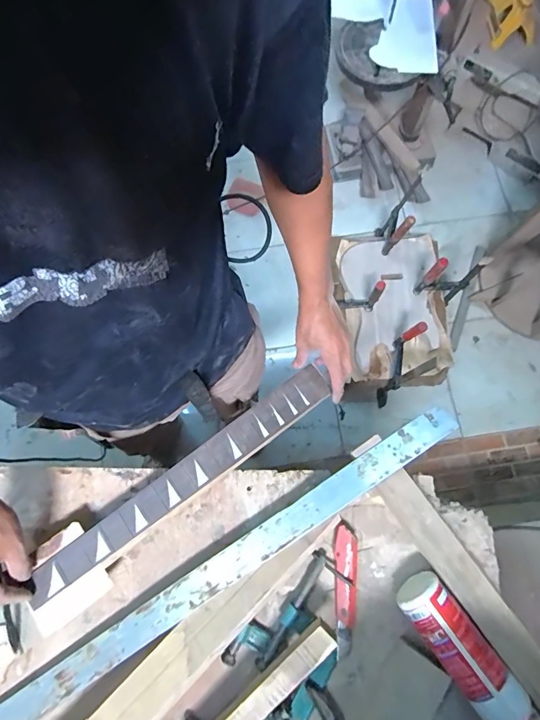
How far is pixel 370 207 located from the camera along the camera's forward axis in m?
1.491

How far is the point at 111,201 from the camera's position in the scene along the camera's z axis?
0.196 metres

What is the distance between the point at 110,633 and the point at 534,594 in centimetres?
88.3

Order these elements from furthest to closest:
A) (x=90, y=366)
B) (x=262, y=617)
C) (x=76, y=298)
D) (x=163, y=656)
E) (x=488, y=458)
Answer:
(x=488, y=458)
(x=262, y=617)
(x=163, y=656)
(x=90, y=366)
(x=76, y=298)

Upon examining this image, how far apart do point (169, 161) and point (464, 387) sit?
53.49 inches

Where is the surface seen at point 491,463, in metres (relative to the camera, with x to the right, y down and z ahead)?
(0.710, 0.332, 1.267)

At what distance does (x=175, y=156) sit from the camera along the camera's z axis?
0.208 metres

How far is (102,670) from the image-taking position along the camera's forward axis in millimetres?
516

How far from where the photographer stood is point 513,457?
1266 mm

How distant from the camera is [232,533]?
596 mm

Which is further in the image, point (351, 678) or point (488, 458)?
point (488, 458)

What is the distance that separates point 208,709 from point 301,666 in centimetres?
16.0

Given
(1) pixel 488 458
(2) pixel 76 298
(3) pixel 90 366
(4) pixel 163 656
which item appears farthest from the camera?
(1) pixel 488 458

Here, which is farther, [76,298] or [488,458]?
[488,458]

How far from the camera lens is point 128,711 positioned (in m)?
0.477

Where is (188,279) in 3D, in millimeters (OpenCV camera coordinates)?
(-62, -61, 303)

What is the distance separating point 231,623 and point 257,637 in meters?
0.068

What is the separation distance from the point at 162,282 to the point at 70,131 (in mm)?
111

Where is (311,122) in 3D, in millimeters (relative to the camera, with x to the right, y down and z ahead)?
(28, -160, 267)

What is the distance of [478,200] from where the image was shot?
1.515 meters

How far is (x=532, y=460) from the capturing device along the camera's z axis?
1279 mm

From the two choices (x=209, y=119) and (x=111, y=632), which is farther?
(x=111, y=632)

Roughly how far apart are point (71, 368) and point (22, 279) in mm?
118
